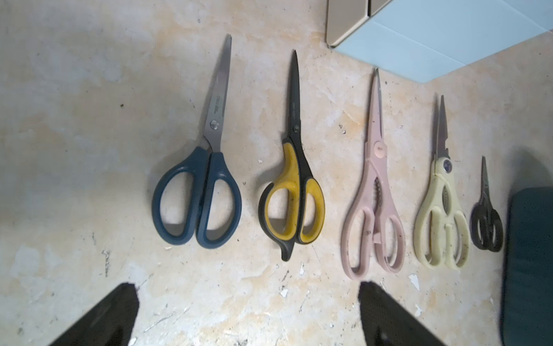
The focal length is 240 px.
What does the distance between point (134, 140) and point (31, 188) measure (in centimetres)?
6.7

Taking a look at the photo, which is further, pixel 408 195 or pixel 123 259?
pixel 408 195

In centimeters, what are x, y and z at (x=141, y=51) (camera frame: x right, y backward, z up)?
(-10.4, -16.9, 8.8)

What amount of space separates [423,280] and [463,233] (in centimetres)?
7.8

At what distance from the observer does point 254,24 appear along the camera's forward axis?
0.213 meters

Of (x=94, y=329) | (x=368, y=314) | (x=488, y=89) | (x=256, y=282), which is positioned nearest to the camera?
(x=94, y=329)

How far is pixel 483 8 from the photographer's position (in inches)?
7.13

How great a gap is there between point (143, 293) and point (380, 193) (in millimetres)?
230

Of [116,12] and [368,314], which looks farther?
[116,12]

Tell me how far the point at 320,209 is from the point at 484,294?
0.879ft

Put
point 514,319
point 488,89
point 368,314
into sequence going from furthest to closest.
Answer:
point 488,89 > point 514,319 > point 368,314

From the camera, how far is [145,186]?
0.166m

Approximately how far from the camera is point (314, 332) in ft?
0.724

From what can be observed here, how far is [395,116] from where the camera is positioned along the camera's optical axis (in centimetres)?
28.6

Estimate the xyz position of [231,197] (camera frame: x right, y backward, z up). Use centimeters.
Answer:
(-3.8, -19.3, -1.9)

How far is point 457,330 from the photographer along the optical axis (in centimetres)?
30.3

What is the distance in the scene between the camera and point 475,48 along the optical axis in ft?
0.740

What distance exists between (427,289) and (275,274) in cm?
19.2

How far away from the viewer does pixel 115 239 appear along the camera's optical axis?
0.512ft

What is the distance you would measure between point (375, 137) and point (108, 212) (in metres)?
0.250

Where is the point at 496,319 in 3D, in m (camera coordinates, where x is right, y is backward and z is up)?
(0.275, -0.336, -0.171)

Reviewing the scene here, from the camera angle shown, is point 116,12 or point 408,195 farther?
point 408,195

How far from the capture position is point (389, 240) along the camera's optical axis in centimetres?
26.8
